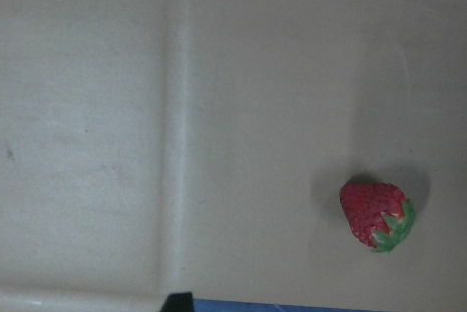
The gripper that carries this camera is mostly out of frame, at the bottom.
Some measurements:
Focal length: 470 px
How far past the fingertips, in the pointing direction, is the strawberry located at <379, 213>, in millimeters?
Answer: 56
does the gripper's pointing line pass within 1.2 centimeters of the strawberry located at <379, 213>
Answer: No.
